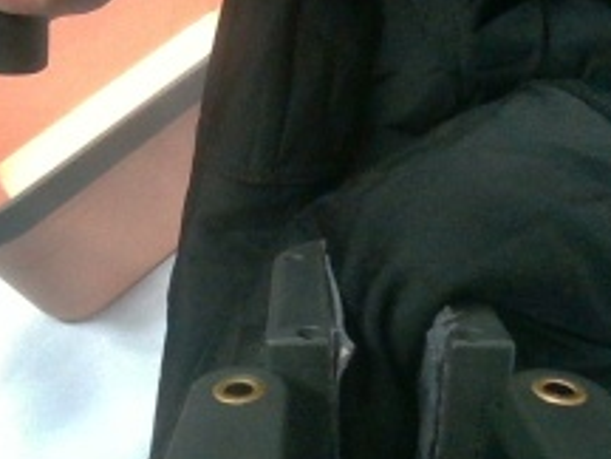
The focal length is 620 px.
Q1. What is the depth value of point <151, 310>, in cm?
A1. Around 31.1 cm

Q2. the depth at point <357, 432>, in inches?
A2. Around 3.7 in

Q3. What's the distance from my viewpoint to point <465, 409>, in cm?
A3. Around 8.1 cm

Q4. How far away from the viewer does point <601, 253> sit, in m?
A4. Around 0.092 m

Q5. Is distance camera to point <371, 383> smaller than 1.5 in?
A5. No

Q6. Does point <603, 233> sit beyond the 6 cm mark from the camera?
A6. Yes

